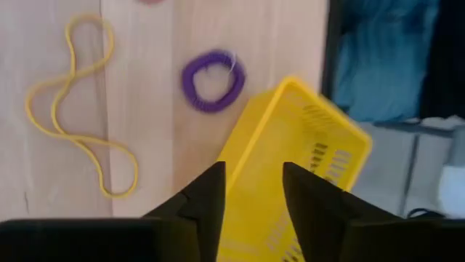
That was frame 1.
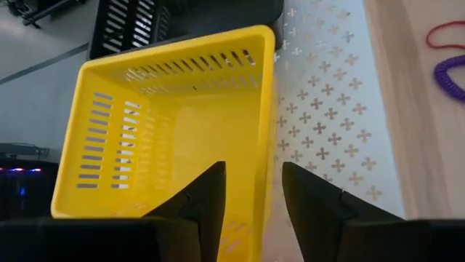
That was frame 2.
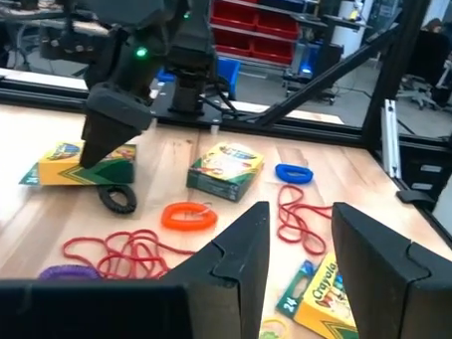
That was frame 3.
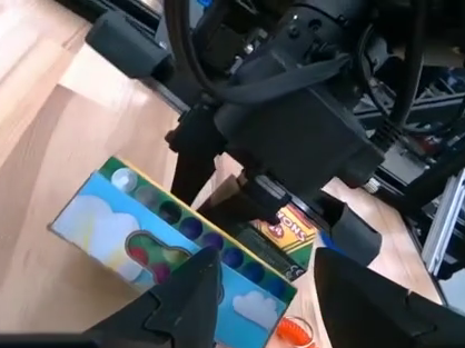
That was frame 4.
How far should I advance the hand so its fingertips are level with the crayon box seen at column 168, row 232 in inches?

0.4 inches

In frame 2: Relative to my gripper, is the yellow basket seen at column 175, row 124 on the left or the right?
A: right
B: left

B

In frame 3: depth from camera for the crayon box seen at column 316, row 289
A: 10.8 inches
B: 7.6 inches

A

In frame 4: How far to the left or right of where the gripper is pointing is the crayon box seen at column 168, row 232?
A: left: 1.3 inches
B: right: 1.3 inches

A

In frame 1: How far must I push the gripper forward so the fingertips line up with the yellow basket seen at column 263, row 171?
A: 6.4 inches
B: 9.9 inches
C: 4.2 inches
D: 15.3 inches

C

